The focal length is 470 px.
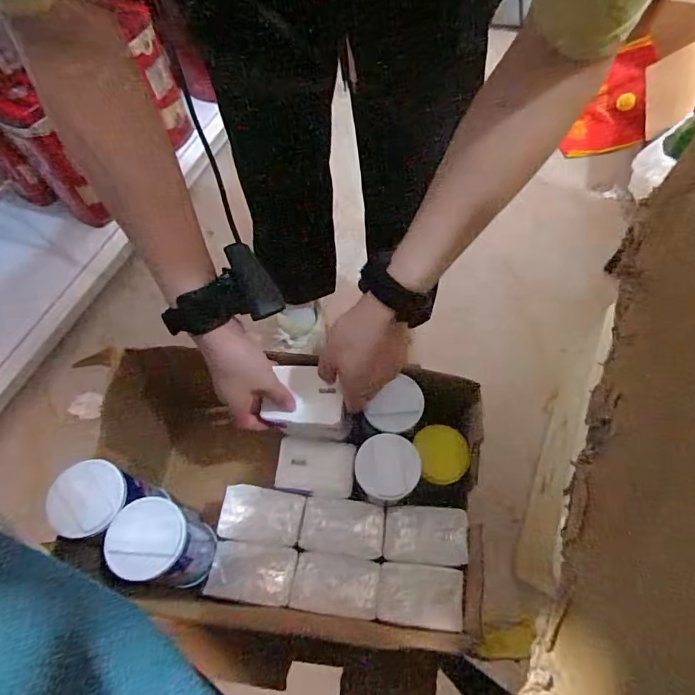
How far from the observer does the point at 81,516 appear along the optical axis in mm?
404

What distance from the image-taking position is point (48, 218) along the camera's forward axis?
108.2 cm

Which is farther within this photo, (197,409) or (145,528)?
(197,409)

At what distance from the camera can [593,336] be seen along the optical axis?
1089 mm

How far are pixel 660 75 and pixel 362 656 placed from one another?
51.87 inches

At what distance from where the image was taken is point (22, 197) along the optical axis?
1066mm

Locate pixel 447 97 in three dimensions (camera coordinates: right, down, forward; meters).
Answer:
(0.108, -0.268, 0.502)

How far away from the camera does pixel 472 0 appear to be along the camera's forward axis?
45.1 centimetres

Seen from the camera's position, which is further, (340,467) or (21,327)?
(21,327)

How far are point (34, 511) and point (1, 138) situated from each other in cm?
75.2

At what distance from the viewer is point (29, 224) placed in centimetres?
106.0

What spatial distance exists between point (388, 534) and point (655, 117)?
1.160 m

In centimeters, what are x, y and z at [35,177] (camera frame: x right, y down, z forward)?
(-66.4, -36.1, 101.2)

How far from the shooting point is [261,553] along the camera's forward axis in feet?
1.615

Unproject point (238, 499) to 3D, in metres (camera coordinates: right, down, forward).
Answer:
(-0.120, 0.168, 0.515)

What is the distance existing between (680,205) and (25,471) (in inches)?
42.77

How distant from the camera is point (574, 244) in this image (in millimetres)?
1234

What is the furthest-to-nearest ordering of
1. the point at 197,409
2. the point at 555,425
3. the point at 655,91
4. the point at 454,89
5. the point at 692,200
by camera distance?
the point at 655,91, the point at 555,425, the point at 197,409, the point at 454,89, the point at 692,200

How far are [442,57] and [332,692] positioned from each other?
95.7cm

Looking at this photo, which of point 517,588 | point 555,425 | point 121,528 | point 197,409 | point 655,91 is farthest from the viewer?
point 655,91

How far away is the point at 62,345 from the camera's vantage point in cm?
103.1

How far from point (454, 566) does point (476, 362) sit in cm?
66.7

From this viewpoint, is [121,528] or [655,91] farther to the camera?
[655,91]
